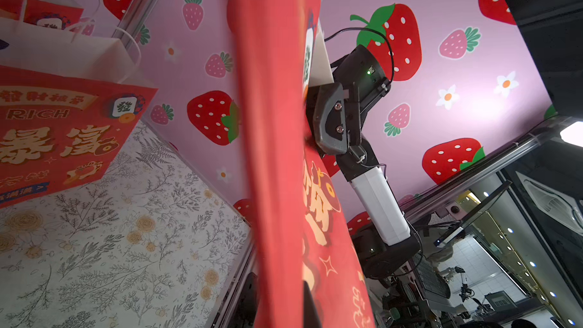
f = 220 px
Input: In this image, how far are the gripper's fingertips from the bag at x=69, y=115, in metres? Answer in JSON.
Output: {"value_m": 0.414}
